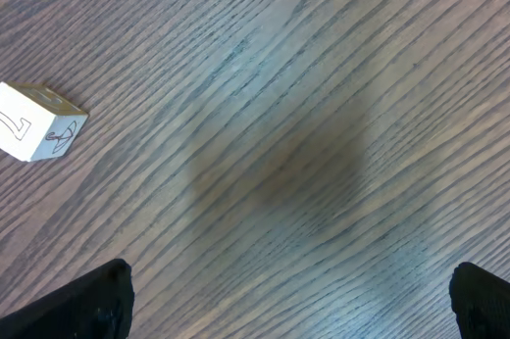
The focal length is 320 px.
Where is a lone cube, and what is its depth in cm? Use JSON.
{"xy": [32, 124], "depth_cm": 16.0}
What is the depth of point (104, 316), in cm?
8.2
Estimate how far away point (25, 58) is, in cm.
18.3
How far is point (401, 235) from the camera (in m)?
0.210
